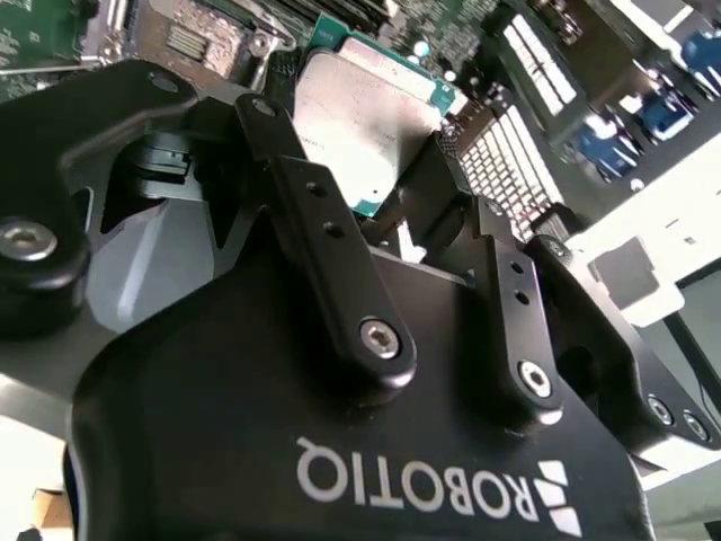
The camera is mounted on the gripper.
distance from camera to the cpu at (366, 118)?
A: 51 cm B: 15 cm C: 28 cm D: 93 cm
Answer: B
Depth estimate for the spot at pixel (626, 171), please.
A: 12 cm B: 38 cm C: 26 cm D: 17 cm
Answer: D
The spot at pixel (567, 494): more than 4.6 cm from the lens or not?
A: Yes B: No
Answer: A
